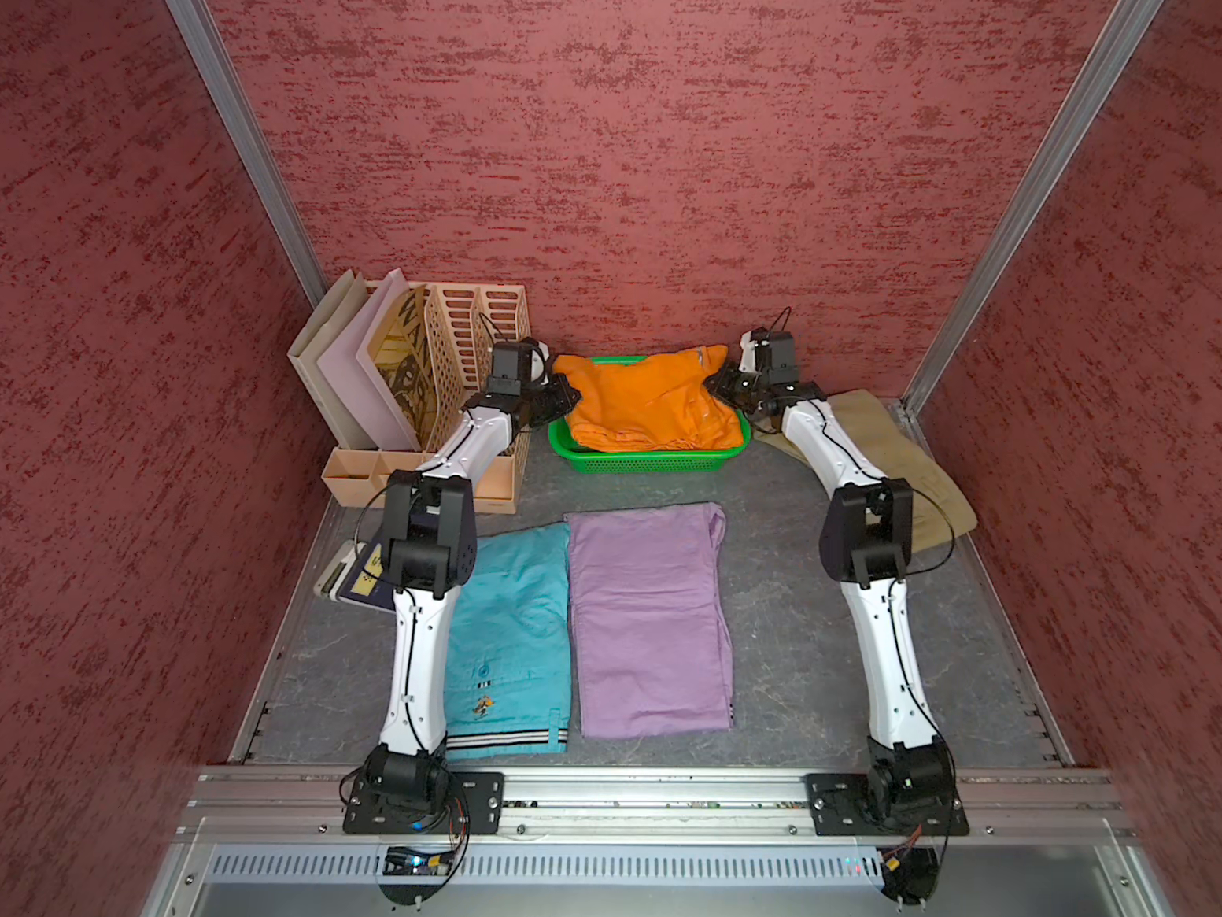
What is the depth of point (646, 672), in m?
0.85
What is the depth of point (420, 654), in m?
0.64
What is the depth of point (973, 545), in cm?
107.0
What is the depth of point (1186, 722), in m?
0.67
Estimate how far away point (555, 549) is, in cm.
96.6
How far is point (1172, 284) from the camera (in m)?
0.69
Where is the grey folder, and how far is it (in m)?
(304, 356), 0.868 m
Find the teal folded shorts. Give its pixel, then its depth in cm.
(508, 686), 82.3 cm
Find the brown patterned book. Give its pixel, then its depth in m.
(399, 354), 0.998 m
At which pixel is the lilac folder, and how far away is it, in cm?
(379, 423), 97.5 cm
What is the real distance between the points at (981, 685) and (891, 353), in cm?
63.7
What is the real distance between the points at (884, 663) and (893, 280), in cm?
69.7
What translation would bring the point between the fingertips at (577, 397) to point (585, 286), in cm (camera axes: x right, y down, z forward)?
1.7, -20.5, -0.7
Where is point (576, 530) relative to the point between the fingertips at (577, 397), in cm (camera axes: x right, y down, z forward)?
0.2, 24.1, -5.2
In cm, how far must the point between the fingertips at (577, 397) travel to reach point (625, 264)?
25.2
